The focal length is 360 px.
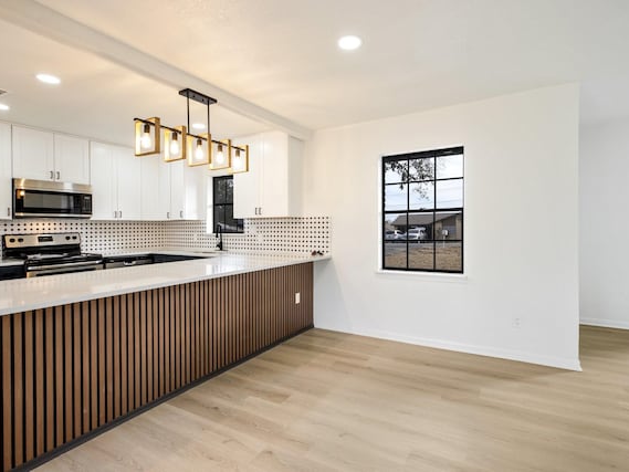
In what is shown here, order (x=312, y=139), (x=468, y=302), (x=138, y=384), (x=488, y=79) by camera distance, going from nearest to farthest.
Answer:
(x=138, y=384), (x=488, y=79), (x=468, y=302), (x=312, y=139)

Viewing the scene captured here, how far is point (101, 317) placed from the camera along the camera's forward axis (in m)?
2.21

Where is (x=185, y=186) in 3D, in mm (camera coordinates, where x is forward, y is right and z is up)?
(5395, -1916, 739)

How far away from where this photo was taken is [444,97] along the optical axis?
3301 mm

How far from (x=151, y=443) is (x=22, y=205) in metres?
3.46

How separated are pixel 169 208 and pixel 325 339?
3162 millimetres

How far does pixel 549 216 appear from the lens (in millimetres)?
3091

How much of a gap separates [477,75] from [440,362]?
8.16ft

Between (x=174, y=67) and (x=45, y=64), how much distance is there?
0.88 meters

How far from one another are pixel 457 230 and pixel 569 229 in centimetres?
95

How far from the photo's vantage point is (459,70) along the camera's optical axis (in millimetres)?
2718

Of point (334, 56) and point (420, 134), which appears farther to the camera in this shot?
point (420, 134)

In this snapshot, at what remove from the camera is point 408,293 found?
12.6 ft

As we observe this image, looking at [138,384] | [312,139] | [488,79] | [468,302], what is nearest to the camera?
[138,384]

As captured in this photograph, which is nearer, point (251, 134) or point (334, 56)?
point (334, 56)

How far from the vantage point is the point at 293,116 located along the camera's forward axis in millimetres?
3877

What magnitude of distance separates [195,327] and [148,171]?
345 centimetres

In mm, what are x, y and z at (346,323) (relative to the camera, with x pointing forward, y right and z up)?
(4244, 384, -1036)

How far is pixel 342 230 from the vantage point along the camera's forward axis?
13.9ft

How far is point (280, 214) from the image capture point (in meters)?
4.32

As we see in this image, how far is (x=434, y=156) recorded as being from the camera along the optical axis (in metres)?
3.72

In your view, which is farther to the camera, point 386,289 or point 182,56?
point 386,289

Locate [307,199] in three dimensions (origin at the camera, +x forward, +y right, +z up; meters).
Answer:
(4.47, -0.08, 0.45)
